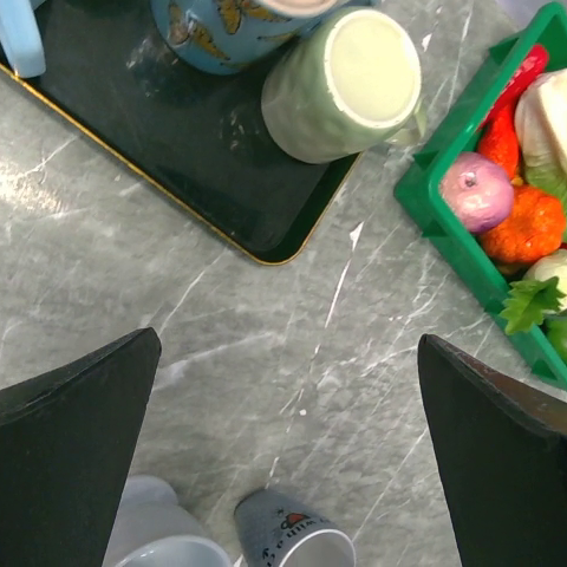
Pushing the handle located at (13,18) in a straight line until it touches the mug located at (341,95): which way does the handle travel in the camera's view, right or left?
Answer:
Right.
If a robot mixed up left and right and fetched what it thought was the right one of the mug and the handle in this image, which would it bring, the handle or the mug?
Answer:
The handle.
